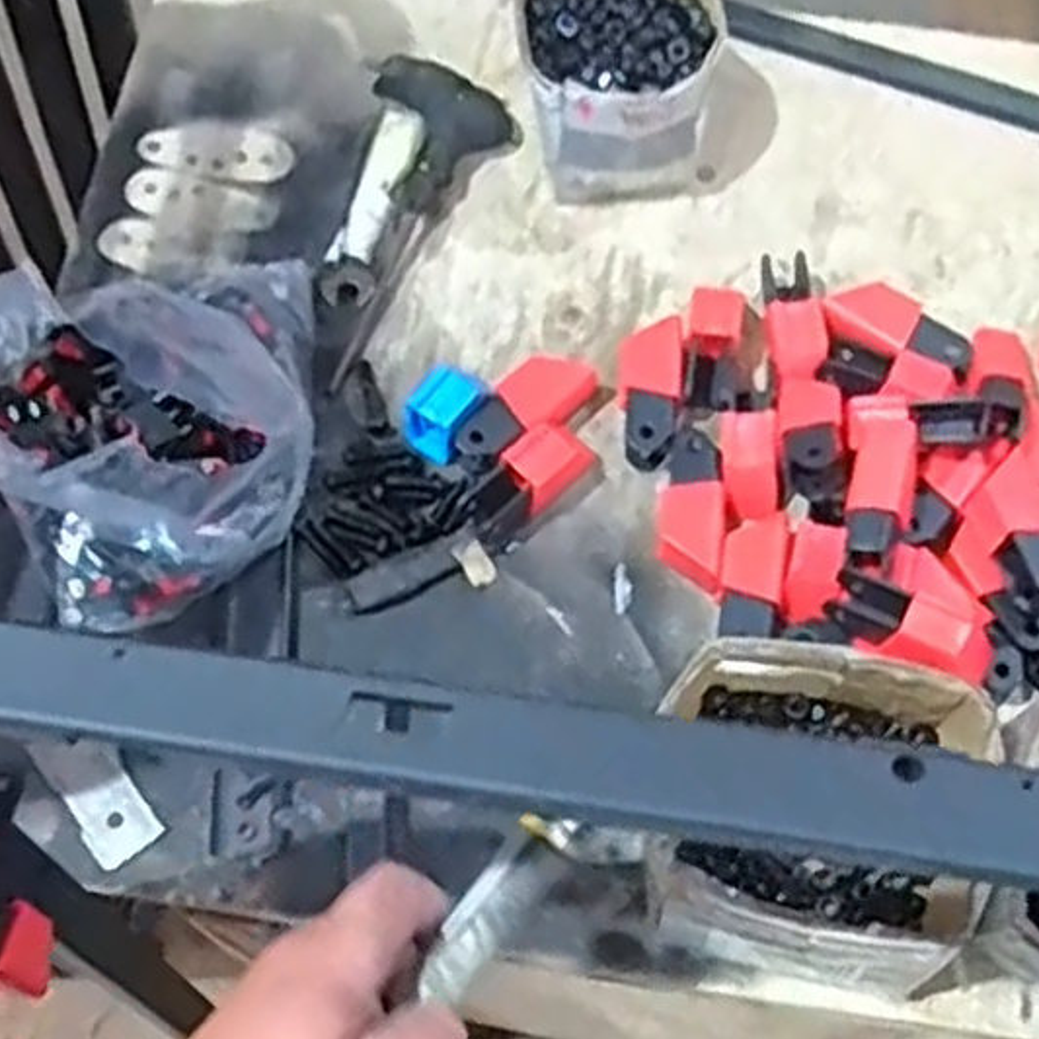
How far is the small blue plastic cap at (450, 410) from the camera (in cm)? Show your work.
Endpoints: (471, 375), (426, 462)
Physical span ≈ 5.4 cm
Span in the image = √((471 − 426)² + (462 − 375)²) = 98 px
Focal length ≈ 1320 px
Distance = focal length × physical span / span in the image = 1320 × 5.4 / 98 = 72.7 cm
